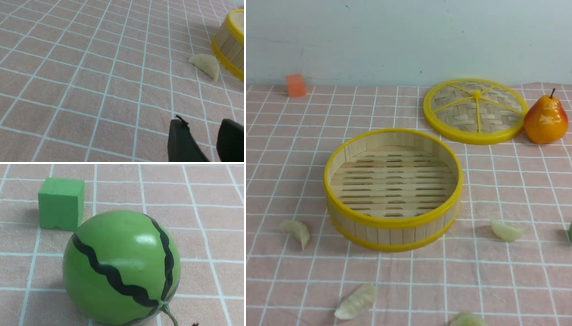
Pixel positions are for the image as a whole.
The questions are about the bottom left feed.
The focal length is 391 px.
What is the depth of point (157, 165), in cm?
43.9
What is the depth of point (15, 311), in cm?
28.1
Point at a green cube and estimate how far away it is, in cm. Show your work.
Position in the image: (61, 203)
Edges: (59, 228), (63, 178)
Apparent span = √((63 - 59)² + (228 - 178)²) = 50 px
Real span ≈ 4.4 cm
Distance = focal length × real span / apparent span = 391 × 4.4 / 50 = 34.4 cm
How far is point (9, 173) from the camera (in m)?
0.42
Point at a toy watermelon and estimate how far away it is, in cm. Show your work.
Position in the image: (122, 267)
Edges: (63, 272), (180, 264)
Apparent span = √((180 - 63)² + (272 - 264)²) = 117 px
Real span ≈ 7.2 cm
Distance = focal length × real span / apparent span = 391 × 7.2 / 117 = 24.1 cm
